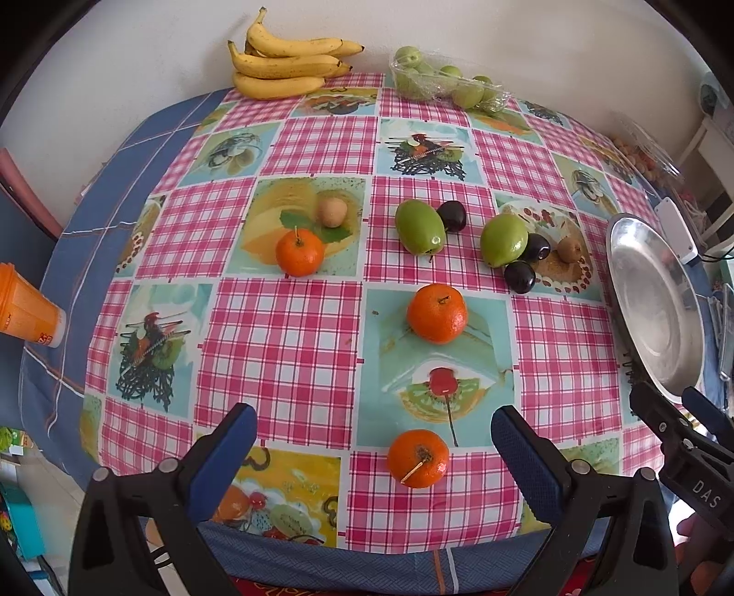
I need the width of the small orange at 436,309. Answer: 38 millimetres
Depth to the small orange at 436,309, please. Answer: 170 millimetres
